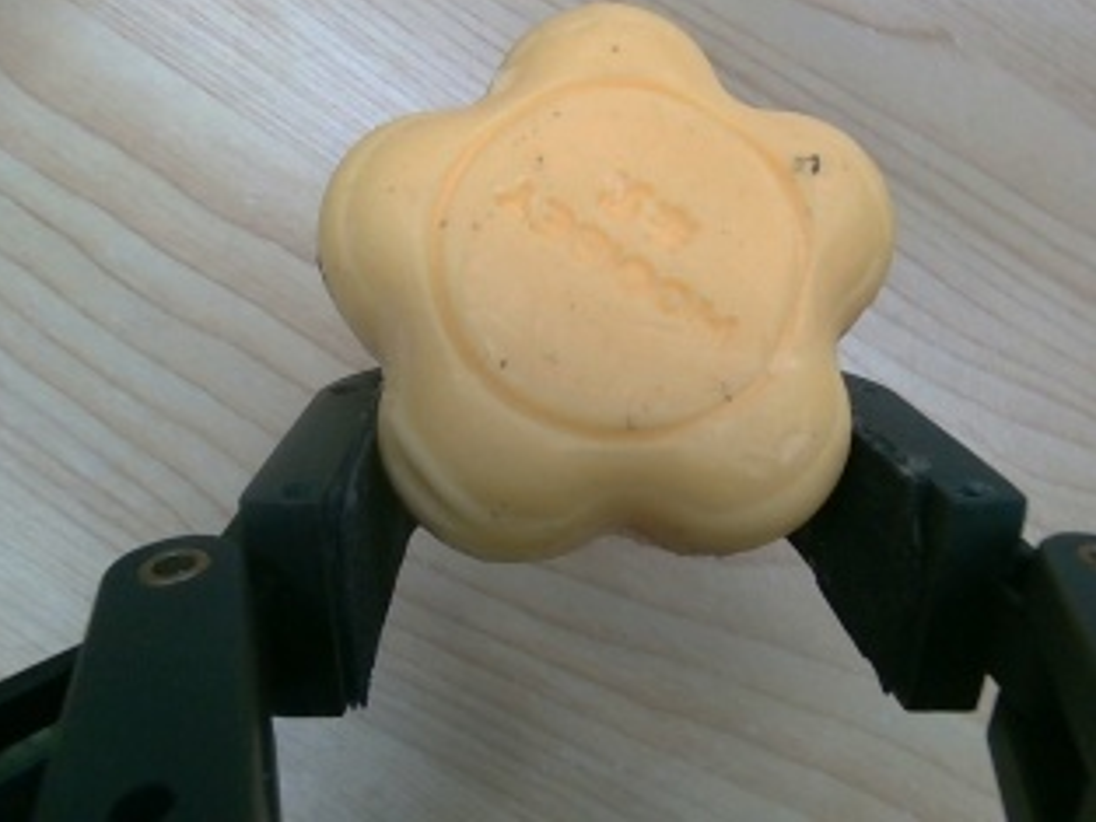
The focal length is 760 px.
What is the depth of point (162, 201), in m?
0.14
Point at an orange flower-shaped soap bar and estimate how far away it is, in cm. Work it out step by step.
Position in the image: (604, 236)
Edge pixels: (332, 289), (885, 270)
Size in pixels = √((885 − 332)² + (289 − 270)²) = 553 px
Real size ≈ 5.0 cm
Depth = focal length × real size ÷ size in pixels = 760 × 5.0 ÷ 553 = 6.9 cm
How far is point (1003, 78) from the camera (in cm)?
14.5
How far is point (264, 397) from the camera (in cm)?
15.0
